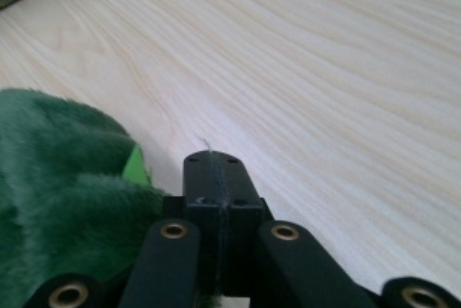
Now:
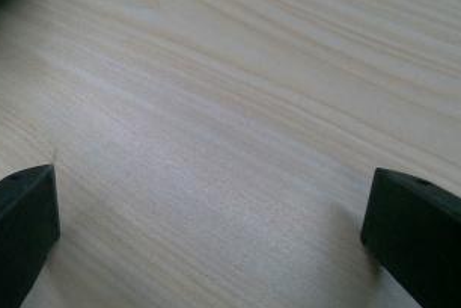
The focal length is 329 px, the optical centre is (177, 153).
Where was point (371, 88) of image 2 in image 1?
out of view
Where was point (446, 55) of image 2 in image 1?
out of view
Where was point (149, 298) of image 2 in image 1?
out of view
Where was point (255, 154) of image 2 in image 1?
out of view
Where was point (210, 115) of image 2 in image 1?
out of view
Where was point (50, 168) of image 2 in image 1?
on the gripper
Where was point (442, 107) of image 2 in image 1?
out of view
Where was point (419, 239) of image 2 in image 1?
on the gripper
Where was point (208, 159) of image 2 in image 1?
out of view
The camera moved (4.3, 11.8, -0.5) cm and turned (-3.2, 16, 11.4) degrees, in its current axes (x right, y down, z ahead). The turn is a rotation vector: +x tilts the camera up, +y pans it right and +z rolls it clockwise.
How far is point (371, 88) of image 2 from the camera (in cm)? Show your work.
Match in image 1: out of view, so can't triangulate
Depth by eye ~ 12.4 cm
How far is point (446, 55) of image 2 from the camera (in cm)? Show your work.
Match in image 1: out of view, so can't triangulate
Depth by eye ~ 13.1 cm
